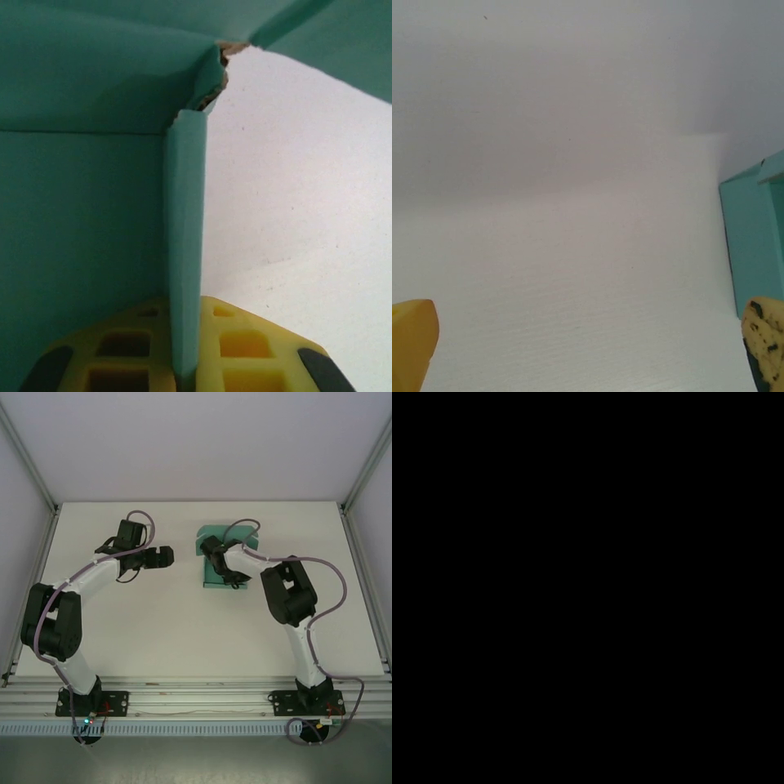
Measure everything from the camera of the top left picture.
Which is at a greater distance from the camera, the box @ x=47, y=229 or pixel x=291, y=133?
Pixel x=291, y=133.
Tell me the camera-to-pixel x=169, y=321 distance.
Approx. 7.5 cm.
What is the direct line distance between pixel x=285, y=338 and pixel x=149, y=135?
Approx. 6.5 cm.
